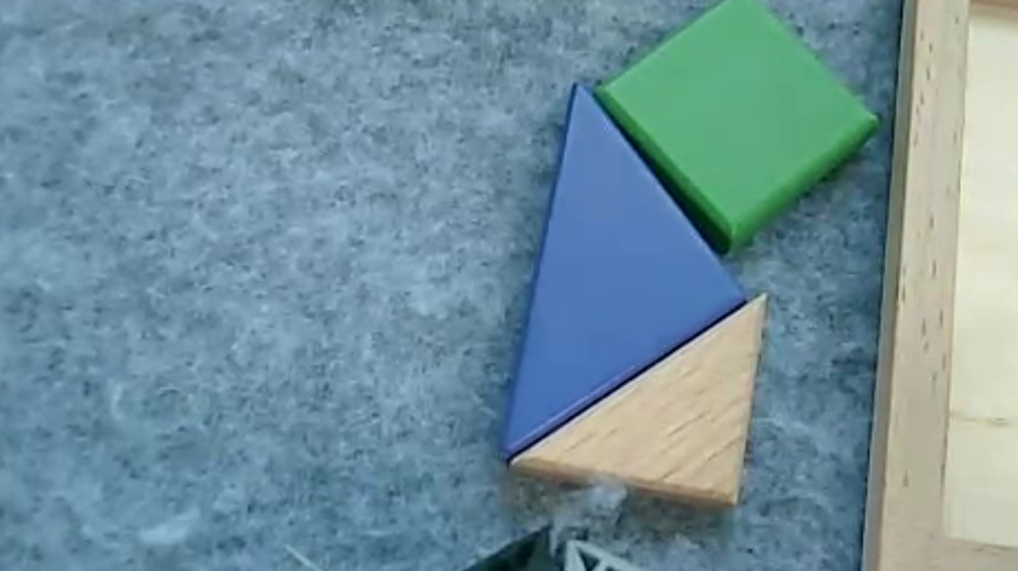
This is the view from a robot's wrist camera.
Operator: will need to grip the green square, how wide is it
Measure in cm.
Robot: Approx. 3.3 cm.
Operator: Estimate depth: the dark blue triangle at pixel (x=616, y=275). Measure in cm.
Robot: Approx. 15.2 cm.
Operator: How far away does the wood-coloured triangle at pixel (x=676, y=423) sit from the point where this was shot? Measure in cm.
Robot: Approx. 14.6 cm.
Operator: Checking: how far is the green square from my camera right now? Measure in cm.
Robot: Approx. 16.0 cm.
